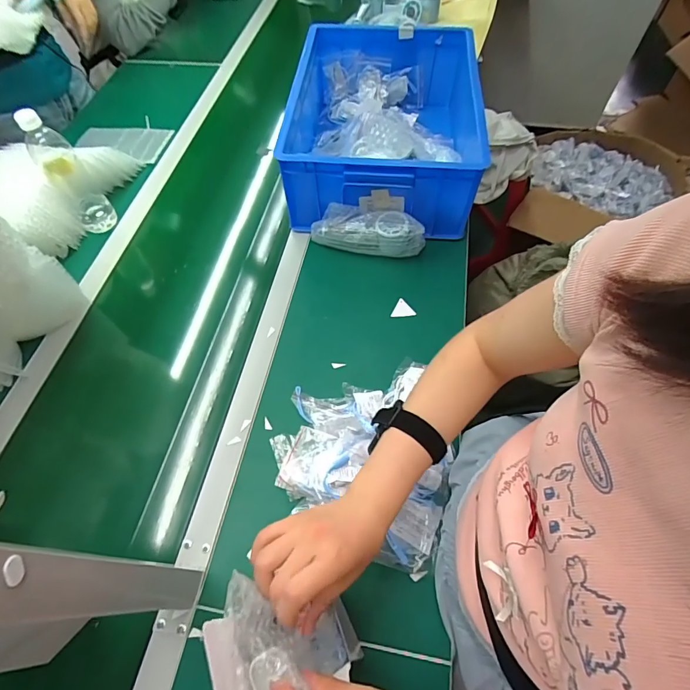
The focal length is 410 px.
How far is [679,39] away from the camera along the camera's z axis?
1.922m

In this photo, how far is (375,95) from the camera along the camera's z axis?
942 millimetres

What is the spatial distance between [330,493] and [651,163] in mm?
1571

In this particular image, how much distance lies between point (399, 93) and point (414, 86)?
35 millimetres

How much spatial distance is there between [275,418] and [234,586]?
309 mm

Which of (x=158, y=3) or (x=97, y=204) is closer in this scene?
(x=97, y=204)

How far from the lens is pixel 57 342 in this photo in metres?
0.686

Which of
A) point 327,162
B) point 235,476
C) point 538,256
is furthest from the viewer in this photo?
point 538,256

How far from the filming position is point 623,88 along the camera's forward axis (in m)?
2.098

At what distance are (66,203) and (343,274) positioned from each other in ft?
1.744

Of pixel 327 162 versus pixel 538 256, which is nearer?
pixel 327 162

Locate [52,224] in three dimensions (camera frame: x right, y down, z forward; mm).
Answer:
(-516, -212, 719)

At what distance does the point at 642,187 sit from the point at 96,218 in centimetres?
155.9

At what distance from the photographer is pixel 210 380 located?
0.633m

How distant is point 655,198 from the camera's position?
1.313 meters

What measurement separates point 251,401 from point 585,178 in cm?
136.3

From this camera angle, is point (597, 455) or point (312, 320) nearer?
point (597, 455)

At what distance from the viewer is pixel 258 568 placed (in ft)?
1.018

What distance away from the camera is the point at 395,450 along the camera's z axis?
0.389 metres

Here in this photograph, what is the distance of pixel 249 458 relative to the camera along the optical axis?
0.576 meters

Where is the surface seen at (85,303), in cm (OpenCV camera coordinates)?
(-44.2, -7.1, 69.3)

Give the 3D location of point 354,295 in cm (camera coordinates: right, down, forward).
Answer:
(1.6, -8.4, 70.0)

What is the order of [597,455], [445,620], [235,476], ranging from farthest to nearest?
[235,476] → [445,620] → [597,455]
